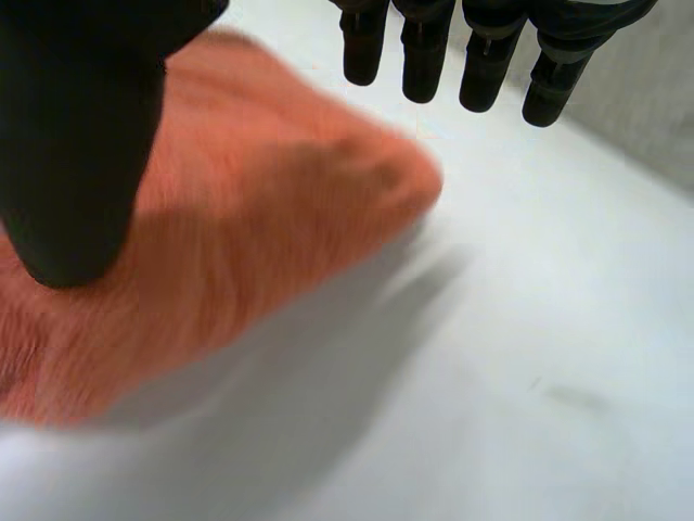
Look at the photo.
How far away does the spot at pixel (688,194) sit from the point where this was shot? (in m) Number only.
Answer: 0.562
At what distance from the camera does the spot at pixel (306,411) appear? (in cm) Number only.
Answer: 15.6
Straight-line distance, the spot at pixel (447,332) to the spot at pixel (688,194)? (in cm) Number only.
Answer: 55.0
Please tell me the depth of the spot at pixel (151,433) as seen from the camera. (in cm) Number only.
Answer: 13.5
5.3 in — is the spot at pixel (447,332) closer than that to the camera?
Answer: No.
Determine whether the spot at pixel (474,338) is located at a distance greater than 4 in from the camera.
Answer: Yes.
